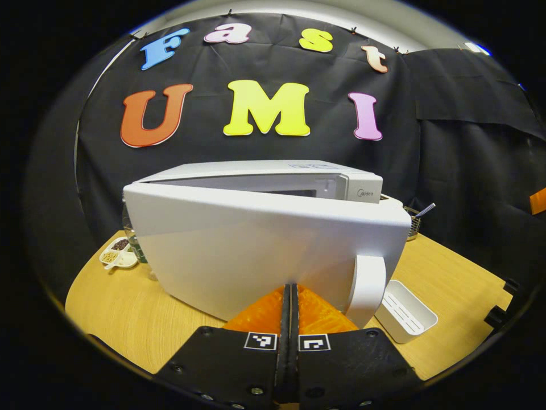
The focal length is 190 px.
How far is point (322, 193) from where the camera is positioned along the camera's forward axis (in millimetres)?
284

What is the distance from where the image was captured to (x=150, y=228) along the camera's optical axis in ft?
0.57

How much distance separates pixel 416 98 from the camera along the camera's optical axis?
26.25 inches

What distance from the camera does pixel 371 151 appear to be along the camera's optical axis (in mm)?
755

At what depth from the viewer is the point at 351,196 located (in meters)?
0.26

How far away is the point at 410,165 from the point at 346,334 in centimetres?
111.3

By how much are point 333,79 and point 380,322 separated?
1.03 meters

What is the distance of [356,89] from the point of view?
661 mm

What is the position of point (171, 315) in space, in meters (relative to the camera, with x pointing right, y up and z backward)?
(-0.196, -0.220, -0.232)

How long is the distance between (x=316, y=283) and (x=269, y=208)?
0.08 meters

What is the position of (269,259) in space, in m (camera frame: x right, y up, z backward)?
(-0.004, -0.049, -0.139)

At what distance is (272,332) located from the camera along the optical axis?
0.08m

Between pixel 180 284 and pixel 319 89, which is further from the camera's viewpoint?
pixel 319 89

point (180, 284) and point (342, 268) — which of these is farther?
point (180, 284)

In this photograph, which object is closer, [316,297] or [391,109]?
[316,297]

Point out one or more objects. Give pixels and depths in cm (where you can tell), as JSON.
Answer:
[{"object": "light wood-grain table", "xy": [125, 319]}, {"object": "white matt plastic tray", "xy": [406, 310], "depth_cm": 20.4}]

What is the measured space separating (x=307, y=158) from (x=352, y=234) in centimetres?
66.8

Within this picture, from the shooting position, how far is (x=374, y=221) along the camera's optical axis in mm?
105
